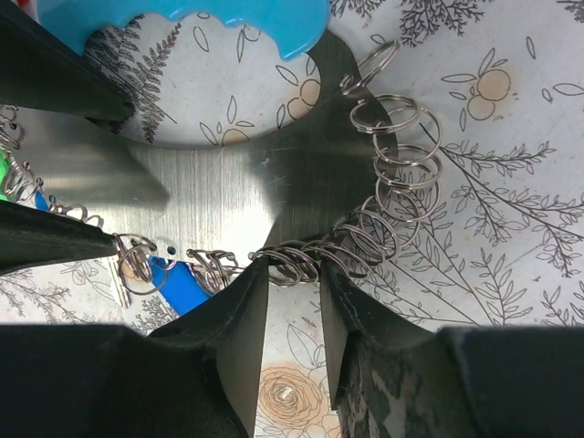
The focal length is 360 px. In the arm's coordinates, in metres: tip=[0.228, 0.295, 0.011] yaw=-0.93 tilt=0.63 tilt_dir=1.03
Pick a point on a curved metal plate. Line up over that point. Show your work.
Curved metal plate: pixel (278, 187)
Spot straight below the gripper: (294, 266)
Gap right in the picture: about -0.007 m
Gap up in the picture: about 0.034 m
Picture right, in the arm's axes = (cos(yaw), sin(yaw)) = (cos(-0.93), sin(-0.93)) = (0.598, -0.802)
Picture up, in the arm's axes = (-sin(yaw), cos(yaw)) = (0.802, 0.598)
Move = gap right * picture right + gap up * picture up = -0.007 * (0.598, -0.802) + 0.034 * (0.802, 0.598) = (0.023, 0.026) m
Goal = tip + move = (0.228, 0.295) + (0.023, 0.026) = (0.251, 0.321) m
Distance to move = sqrt(0.023^2 + 0.026^2) = 0.035 m
Lined up before the move (within 0.02 m)? 0.035 >= 0.02, so no
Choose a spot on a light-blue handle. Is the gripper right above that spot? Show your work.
Light-blue handle: pixel (295, 23)
Spot straight below the gripper: (294, 266)
Gap right in the picture: about 0.001 m
Gap up in the picture: about 0.092 m
Picture right, in the arm's axes = (cos(yaw), sin(yaw)) = (cos(-0.93), sin(-0.93)) = (0.598, -0.802)
Picture up, in the arm's axes = (-sin(yaw), cos(yaw)) = (0.802, 0.598)
Move = gap right * picture right + gap up * picture up = 0.001 * (0.598, -0.802) + 0.092 * (0.802, 0.598) = (0.074, 0.054) m
Goal = tip + move = (0.228, 0.295) + (0.074, 0.054) = (0.302, 0.349) m
Distance to move = sqrt(0.074^2 + 0.054^2) = 0.092 m
Lined up (within 0.02 m)? 0.092 >= 0.02, so no
